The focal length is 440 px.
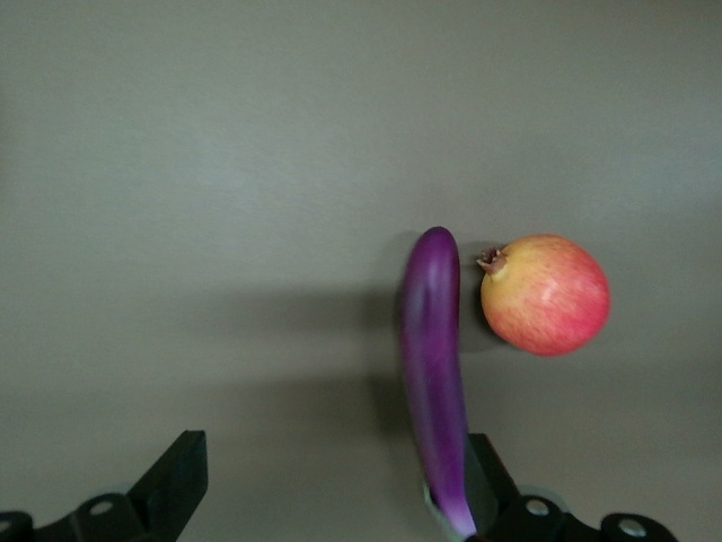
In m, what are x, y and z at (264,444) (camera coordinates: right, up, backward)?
(-0.072, -0.120, -0.312)

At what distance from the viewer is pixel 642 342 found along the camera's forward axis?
0.347 metres

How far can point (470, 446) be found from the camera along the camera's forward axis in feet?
0.456

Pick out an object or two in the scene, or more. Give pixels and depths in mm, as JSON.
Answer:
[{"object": "pomegranate", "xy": [545, 294], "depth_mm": 258}, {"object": "eggplant", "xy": [433, 363], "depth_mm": 290}]

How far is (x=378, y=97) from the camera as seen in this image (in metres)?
0.301

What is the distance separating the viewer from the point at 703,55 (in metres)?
0.330

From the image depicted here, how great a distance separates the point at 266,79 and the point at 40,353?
0.773 feet

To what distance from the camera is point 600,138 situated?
1.069 feet

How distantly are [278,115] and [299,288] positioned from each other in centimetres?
11.8

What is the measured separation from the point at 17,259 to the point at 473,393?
1.069ft

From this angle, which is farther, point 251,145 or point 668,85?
point 668,85

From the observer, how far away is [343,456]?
32.1 centimetres

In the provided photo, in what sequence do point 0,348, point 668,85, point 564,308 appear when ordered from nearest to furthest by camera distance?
point 564,308 < point 0,348 < point 668,85

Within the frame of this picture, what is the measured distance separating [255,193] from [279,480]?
0.205 meters

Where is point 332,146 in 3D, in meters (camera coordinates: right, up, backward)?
(-0.022, 0.089, -0.300)

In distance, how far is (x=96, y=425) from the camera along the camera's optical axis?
295 mm

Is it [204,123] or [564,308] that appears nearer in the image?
[564,308]

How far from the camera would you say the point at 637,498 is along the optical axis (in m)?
0.360
